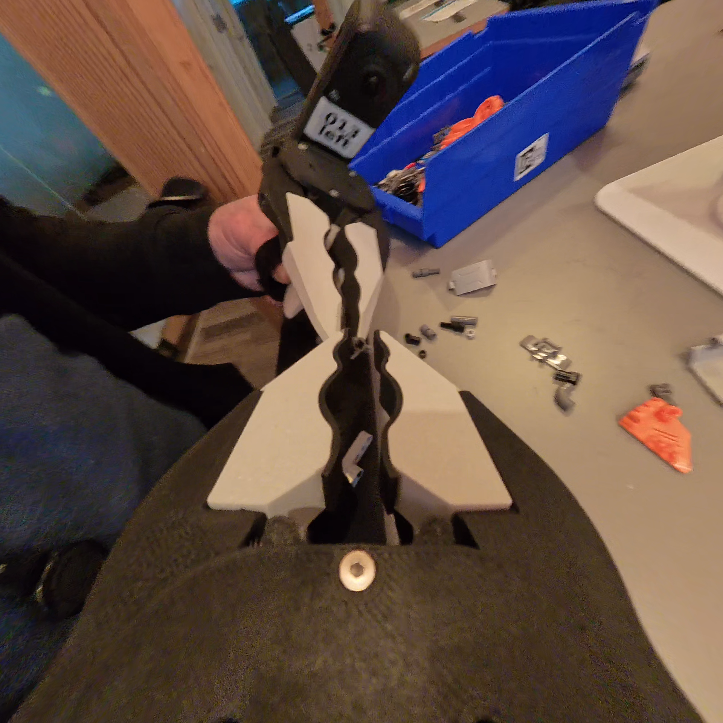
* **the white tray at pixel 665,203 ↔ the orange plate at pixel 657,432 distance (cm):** 22.8
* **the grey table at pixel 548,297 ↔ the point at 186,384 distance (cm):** 36.5
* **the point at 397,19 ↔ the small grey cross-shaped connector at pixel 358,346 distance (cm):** 16.8
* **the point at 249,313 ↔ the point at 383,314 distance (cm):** 189.8
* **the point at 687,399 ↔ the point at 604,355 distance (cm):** 5.1
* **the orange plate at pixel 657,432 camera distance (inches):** 7.5
